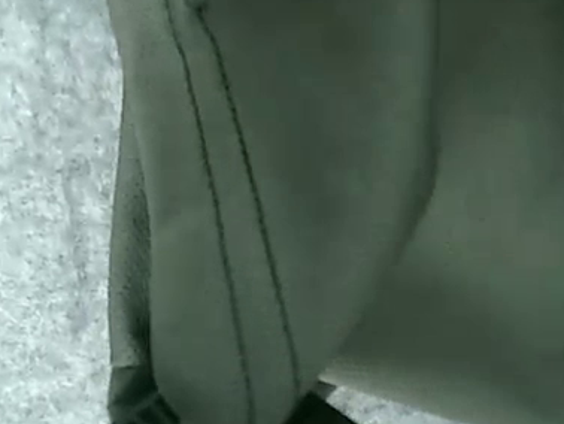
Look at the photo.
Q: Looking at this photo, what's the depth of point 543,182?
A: Looks like 15.5 cm.
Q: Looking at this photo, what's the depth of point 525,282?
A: Looks like 16.4 cm.
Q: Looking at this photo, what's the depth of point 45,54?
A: Looks like 14.3 cm.
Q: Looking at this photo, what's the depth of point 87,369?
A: Looks like 17.8 cm.
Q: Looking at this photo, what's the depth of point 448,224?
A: Looks like 15.8 cm.
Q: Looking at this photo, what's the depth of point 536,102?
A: Looks like 14.9 cm.
